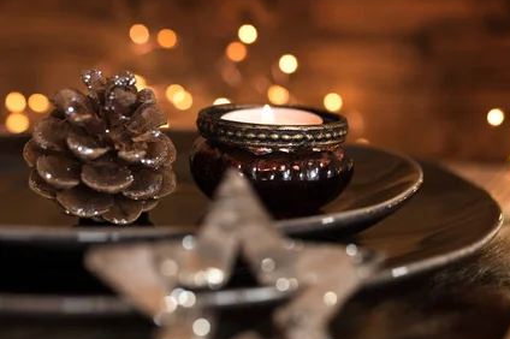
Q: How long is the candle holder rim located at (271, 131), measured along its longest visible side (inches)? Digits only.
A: 2
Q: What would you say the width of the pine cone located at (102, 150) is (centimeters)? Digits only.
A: 5
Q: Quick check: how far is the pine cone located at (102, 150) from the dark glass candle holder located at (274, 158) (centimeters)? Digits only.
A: 6
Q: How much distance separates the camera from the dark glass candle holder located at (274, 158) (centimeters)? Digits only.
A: 40
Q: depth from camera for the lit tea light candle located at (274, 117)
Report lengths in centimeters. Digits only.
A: 45
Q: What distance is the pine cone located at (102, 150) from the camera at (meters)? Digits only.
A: 0.39
